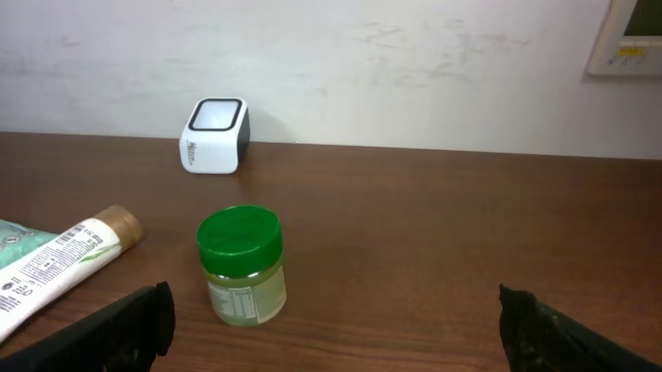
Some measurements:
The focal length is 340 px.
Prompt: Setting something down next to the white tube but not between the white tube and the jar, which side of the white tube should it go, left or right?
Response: left

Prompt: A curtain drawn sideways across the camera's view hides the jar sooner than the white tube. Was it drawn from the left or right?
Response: right

